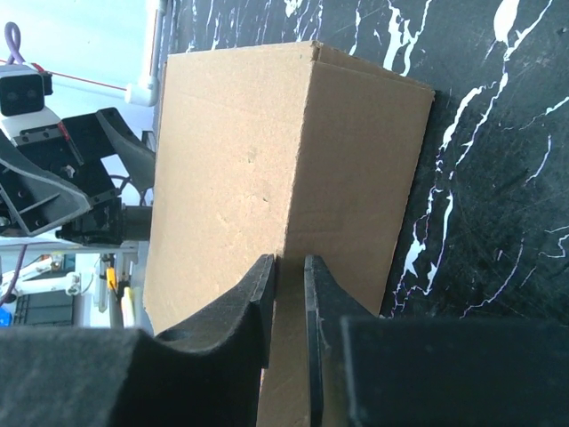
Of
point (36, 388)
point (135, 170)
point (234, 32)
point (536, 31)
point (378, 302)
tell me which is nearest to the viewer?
point (36, 388)

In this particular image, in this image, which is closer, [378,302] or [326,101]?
[326,101]

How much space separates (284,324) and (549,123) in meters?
0.12

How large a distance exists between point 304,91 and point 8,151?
33.9 cm

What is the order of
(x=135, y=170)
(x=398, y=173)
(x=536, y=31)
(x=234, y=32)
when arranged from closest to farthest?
(x=536, y=31)
(x=398, y=173)
(x=234, y=32)
(x=135, y=170)

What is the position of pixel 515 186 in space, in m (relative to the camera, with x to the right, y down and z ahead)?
(0.078, -0.009, 0.125)

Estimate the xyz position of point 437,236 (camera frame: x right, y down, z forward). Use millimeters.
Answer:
(63, 9, 154)

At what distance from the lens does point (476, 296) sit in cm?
13.7

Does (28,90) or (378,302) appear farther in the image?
(28,90)

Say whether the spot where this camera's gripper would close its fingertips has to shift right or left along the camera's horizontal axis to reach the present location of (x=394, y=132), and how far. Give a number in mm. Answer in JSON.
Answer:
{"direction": "right", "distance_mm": 41}

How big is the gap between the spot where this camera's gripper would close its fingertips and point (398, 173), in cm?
5.9

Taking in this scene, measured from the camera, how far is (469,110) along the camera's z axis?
142mm

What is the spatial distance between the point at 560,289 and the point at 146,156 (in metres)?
0.40

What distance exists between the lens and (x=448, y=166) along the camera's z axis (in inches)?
5.91

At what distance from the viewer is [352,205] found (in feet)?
0.50

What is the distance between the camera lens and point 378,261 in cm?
17.0

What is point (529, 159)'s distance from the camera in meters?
0.12

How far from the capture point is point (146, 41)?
0.73 meters

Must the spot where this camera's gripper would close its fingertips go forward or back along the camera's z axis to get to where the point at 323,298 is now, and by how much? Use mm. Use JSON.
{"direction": "back", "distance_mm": 54}

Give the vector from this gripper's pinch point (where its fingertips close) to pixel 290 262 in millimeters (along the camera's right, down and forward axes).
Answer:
(0, -1, -4)

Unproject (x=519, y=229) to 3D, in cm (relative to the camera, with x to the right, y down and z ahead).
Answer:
(7.9, 0.5, 12.3)

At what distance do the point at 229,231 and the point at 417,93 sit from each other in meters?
0.10

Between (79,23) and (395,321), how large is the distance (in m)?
0.90

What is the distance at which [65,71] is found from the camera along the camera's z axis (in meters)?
0.78

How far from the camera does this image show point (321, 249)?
0.15 metres

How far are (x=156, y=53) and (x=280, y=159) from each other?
2.231 ft

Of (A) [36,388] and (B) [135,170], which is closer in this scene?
(A) [36,388]
